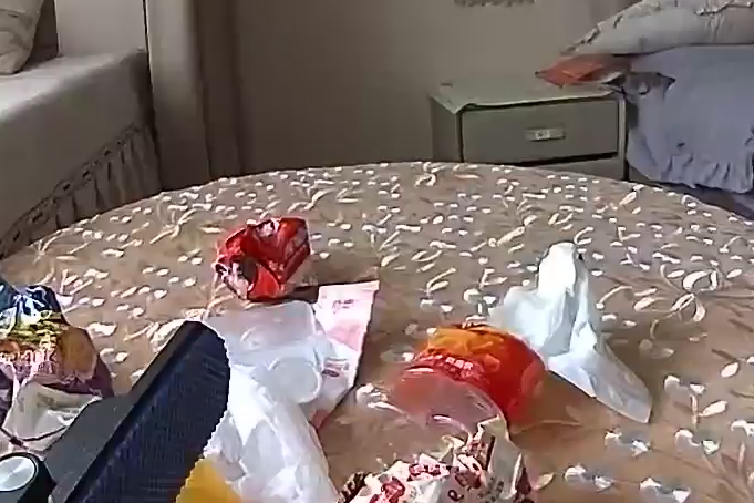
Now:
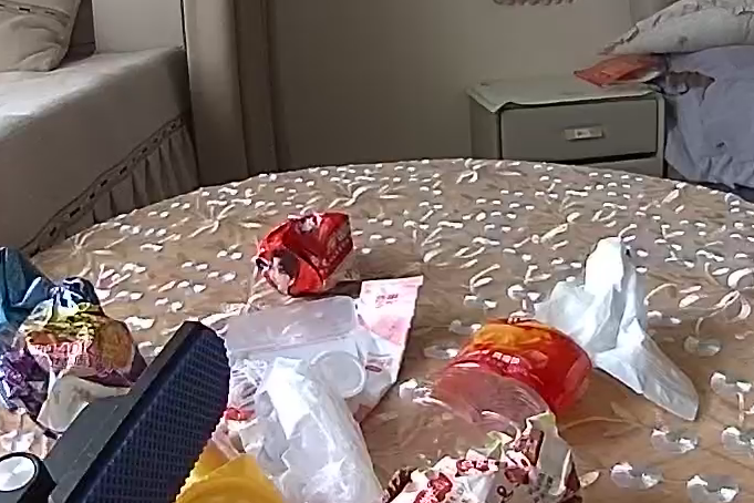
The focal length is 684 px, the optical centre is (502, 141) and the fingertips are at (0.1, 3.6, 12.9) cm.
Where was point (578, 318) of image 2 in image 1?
[531, 322]
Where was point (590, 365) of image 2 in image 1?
[543, 368]
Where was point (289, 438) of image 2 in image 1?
[246, 443]
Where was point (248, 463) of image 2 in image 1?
[208, 468]
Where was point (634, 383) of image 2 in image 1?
[587, 387]
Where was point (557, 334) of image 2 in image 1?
[510, 338]
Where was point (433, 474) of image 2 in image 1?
[386, 478]
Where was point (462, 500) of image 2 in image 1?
out of view
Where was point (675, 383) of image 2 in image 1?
[629, 387]
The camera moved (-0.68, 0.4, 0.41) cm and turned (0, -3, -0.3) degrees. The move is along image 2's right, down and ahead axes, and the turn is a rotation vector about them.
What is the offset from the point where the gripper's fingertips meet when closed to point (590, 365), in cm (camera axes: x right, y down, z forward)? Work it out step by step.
In image 1: (543, 368)
Lens distortion: too large to triangulate
Estimated depth ~ 35.9 cm
Right of the camera ~ 4.8 cm
Down from the camera ~ 12.3 cm
Offset = (right, down, depth) - fingertips = (4.8, 12.3, 35.9) - (0.1, 3.6, 12.9) = (4.7, 8.7, 23.0) cm
Is that point where the fingertips would close? no
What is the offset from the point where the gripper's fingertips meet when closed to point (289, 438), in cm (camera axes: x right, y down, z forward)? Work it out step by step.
In image 1: (246, 443)
Lens distortion: too large to triangulate
Estimated depth ~ 23.9 cm
Right of the camera ~ -8.3 cm
Down from the camera ~ 11.6 cm
Offset = (right, down, depth) - fingertips = (-8.3, 11.6, 23.9) - (0.1, 3.6, 12.9) = (-8.4, 8.0, 11.0) cm
Is that point where the fingertips would close? no
